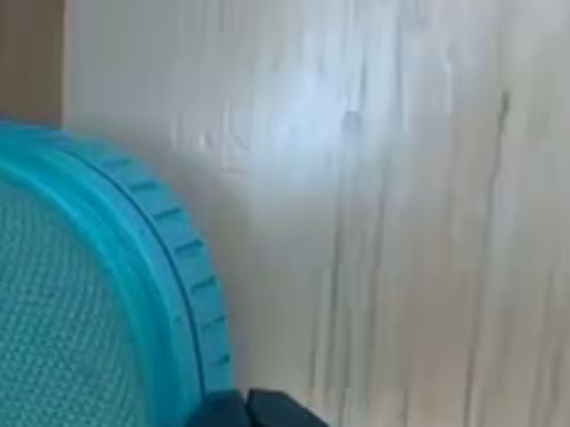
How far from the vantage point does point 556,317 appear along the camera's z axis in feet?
0.362

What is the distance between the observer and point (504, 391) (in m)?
0.113

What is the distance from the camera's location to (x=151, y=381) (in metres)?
0.109

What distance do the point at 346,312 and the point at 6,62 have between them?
0.068 meters

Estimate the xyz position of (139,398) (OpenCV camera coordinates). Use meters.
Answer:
(-0.021, 0.026, 0.110)

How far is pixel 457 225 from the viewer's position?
0.112m

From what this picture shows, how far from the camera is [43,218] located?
0.111 meters

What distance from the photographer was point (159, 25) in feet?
0.396

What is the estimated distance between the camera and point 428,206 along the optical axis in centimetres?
11.3

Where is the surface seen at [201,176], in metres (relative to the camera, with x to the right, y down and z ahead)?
(-0.013, -0.005, 0.121)

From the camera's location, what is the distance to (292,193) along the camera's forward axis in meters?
0.118

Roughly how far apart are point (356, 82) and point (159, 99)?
0.030 m

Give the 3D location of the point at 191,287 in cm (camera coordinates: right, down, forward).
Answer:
(-1.4, 1.1, 11.4)

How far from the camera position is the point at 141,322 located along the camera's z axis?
4.28 inches

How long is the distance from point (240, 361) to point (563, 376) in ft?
0.149

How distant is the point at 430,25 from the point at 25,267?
0.213 ft

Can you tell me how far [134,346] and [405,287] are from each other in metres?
0.039

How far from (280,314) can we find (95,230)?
3.1 centimetres
